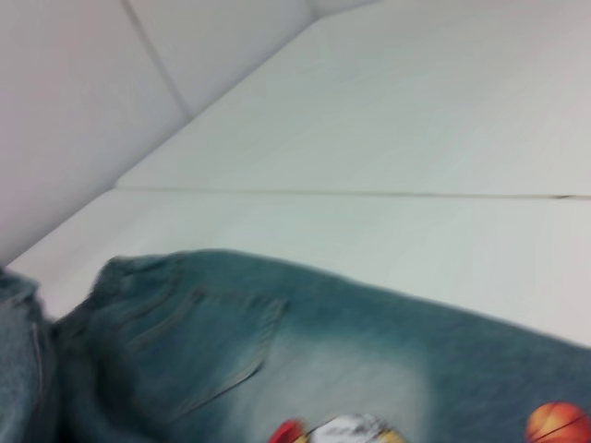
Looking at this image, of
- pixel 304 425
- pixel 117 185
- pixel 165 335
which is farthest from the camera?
pixel 117 185

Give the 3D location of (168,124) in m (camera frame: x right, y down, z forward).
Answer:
(-0.209, -0.156, 0.882)

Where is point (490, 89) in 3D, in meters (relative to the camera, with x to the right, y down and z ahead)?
(0.184, -0.129, 0.547)

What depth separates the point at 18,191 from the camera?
2.505ft

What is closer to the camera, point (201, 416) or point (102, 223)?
point (201, 416)

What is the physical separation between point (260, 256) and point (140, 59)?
1.611 feet

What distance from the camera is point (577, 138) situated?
0.42m

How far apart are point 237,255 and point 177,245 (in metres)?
0.14

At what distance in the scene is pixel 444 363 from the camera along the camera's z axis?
303mm

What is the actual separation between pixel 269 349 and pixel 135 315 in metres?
0.15

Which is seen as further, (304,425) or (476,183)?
(476,183)

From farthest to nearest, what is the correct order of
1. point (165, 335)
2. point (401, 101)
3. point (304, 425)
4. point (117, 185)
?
1. point (117, 185)
2. point (401, 101)
3. point (165, 335)
4. point (304, 425)

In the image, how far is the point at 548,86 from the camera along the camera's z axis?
502mm

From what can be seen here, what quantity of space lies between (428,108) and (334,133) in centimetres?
10.9

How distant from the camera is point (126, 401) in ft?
1.29

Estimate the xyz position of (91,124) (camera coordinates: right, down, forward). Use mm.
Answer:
(-299, -142, 805)

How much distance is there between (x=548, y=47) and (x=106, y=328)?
0.49 metres

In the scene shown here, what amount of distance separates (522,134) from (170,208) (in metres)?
0.41

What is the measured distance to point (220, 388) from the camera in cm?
36.8

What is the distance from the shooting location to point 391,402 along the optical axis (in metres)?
0.30

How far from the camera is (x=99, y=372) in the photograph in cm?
43.0

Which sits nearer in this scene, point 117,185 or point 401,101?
point 401,101

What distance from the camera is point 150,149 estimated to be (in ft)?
2.86
